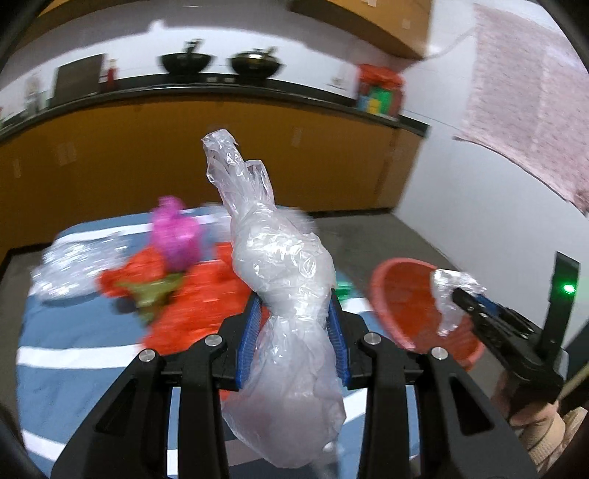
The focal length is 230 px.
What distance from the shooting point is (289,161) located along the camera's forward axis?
3.807ft

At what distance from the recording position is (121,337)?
0.636ft

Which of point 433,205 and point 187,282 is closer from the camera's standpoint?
point 187,282

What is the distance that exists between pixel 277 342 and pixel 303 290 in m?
0.026

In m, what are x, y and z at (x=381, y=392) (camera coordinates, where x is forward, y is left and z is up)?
(0.050, -0.024, -0.043)

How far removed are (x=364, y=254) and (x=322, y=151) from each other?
64.2cm

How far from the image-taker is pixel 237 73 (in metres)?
0.985

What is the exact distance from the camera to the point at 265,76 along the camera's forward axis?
3.344 feet

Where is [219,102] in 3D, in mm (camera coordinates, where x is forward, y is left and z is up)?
(826, 329, 598)

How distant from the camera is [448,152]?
4.274 feet

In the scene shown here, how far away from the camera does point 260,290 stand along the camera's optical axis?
4.11 inches

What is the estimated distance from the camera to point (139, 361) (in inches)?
2.21

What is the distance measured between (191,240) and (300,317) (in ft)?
0.647

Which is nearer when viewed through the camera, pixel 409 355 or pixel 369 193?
pixel 409 355

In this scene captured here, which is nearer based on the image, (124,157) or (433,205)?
(124,157)

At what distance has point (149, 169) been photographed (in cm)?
85.5

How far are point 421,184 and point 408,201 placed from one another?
0.646 feet
